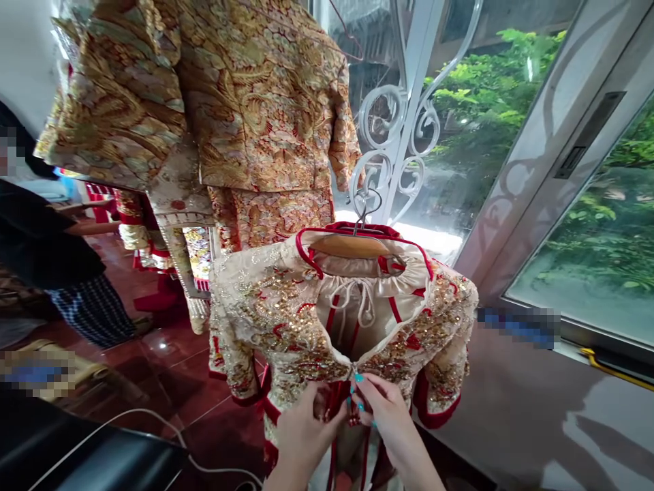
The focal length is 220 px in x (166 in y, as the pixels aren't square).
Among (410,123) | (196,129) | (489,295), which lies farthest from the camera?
(489,295)

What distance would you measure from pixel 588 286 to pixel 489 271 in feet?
0.66

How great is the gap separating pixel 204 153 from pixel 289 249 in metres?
0.35

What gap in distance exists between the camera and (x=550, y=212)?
441 mm

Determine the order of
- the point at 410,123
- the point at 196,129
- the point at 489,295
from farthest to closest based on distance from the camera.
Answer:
the point at 489,295
the point at 196,129
the point at 410,123

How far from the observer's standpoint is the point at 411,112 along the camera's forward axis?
310mm

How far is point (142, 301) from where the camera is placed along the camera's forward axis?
2011 millimetres

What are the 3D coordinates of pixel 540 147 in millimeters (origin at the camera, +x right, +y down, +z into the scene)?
(440, -268, 404)

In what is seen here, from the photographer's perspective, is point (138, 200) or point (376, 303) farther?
point (138, 200)

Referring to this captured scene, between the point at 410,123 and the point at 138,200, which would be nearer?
the point at 410,123

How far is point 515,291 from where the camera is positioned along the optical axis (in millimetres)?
571

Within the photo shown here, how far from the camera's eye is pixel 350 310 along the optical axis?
0.38 metres

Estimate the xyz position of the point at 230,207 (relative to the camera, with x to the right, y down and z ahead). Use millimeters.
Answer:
(-219, -115, 522)

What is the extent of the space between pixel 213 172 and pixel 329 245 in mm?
327

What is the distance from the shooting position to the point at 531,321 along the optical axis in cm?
54.3

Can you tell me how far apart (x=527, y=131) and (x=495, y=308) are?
62.6 centimetres

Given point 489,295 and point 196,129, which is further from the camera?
point 489,295

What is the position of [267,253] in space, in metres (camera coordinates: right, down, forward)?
(-0.085, 0.015, 0.328)

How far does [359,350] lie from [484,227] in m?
0.51

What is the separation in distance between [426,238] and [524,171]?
0.87 meters

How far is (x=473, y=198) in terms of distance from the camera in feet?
1.82

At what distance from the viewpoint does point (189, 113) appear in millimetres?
411

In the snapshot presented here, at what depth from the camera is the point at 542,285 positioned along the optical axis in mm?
523
